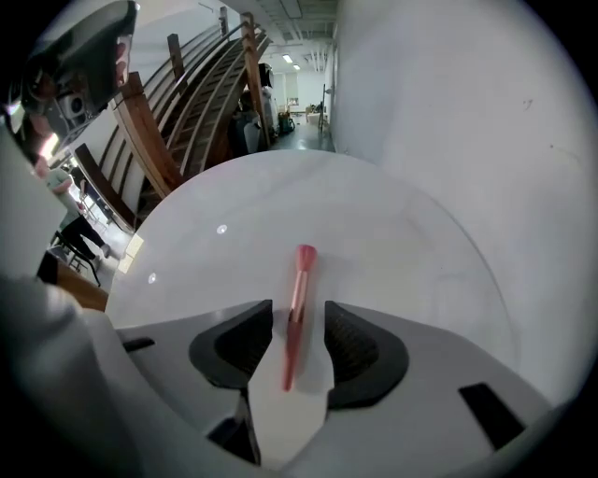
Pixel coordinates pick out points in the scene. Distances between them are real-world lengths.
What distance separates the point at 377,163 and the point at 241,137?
5.902 feet

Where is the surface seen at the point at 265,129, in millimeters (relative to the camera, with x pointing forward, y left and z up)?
(2133, 565, 1907)

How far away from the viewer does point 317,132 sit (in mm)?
2934

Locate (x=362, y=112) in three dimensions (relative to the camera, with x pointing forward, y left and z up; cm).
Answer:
(66.4, -39.9, 76.9)

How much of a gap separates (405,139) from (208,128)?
69.88 inches

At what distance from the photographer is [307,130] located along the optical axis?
3050 millimetres

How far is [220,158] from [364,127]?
1.511 metres

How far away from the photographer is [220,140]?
132.9 cm

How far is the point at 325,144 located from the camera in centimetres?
239.8

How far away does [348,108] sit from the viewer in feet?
3.330

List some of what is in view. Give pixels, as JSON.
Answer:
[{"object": "slim pink brush", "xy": [298, 313]}, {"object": "wooden staircase", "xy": [202, 103]}]

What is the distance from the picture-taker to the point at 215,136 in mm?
1228

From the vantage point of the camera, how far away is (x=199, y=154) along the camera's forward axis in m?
1.145

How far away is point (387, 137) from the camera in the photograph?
16.50 inches
